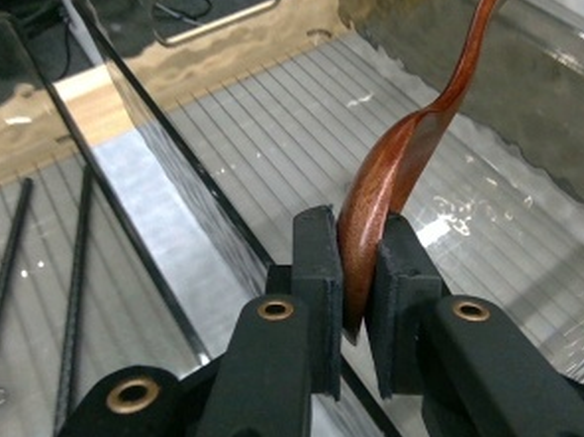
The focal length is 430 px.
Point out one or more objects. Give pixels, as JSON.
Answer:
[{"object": "wooden spoon", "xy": [404, 161]}]

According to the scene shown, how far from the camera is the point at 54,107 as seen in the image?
0.230 metres

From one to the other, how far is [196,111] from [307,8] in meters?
0.105

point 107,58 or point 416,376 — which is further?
point 107,58

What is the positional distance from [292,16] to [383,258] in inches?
9.68

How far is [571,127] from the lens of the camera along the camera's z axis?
190mm

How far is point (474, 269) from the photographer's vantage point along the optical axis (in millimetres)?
201

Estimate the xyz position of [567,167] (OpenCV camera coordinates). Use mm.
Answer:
(134, -25, 202)

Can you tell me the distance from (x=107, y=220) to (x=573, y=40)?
0.754 feet

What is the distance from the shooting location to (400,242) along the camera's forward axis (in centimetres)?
9.1

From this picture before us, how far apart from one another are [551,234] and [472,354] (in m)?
0.182

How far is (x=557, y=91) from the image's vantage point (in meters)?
0.186

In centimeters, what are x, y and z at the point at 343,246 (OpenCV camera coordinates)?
(1.1, 0.6, 9.3)

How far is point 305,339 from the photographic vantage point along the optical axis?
6.6cm

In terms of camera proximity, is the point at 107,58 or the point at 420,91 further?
the point at 420,91

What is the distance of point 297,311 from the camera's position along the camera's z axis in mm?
72

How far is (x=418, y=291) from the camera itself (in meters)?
0.078

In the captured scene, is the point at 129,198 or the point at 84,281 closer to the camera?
the point at 84,281
